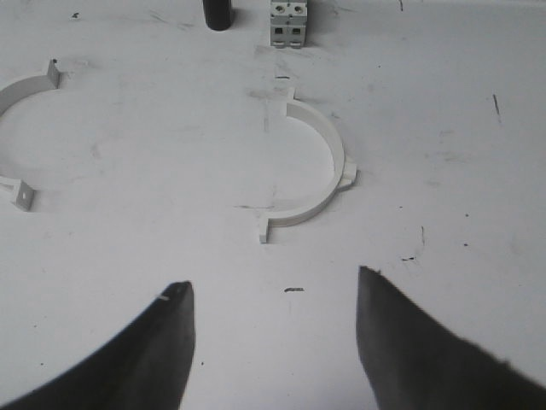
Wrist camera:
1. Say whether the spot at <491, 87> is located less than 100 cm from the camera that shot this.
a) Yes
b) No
a
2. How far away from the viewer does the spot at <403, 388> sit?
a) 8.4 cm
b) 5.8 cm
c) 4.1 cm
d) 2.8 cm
a
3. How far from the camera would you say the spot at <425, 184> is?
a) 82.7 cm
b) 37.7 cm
b
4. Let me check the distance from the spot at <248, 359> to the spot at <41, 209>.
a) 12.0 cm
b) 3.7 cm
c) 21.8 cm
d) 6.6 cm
c
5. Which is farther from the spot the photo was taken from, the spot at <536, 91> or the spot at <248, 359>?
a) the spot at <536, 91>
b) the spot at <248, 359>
a
